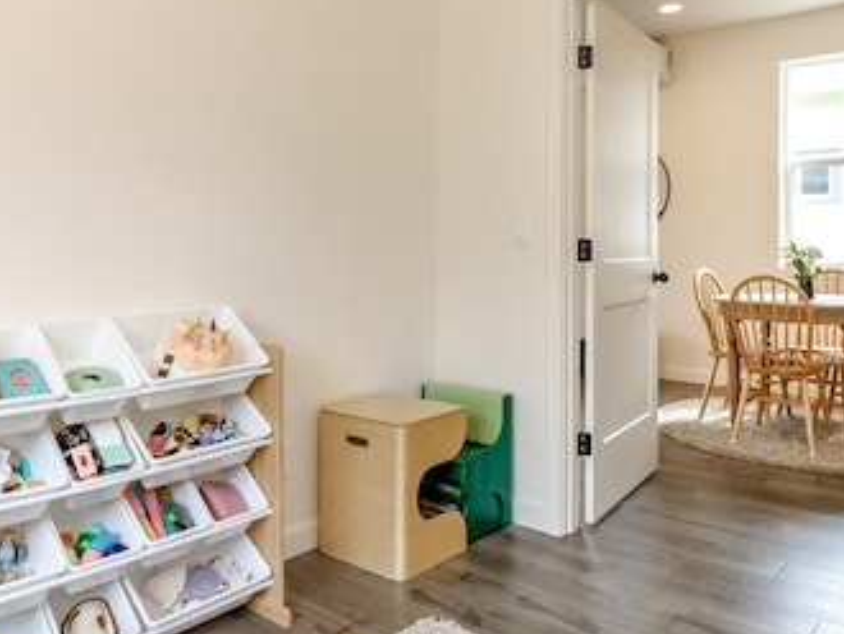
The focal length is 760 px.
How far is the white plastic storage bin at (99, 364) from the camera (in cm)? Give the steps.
Opposite edges: (85, 319), (107, 417)
Real span ~ 26.5 cm
Span in pixels = sqrt((107 - 85)**2 + (417 - 319)**2) = 100 px
Depth = focal length * real span / span in pixels = 760 * 26.5 / 100 = 201.4 cm
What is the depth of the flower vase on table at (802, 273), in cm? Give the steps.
Opposite edges: (808, 244), (808, 298)
Real span ~ 29.4 cm
Span in pixels = 298 - 244 = 54 px
Depth = focal length * real span / span in pixels = 760 * 29.4 / 54 = 413.8 cm
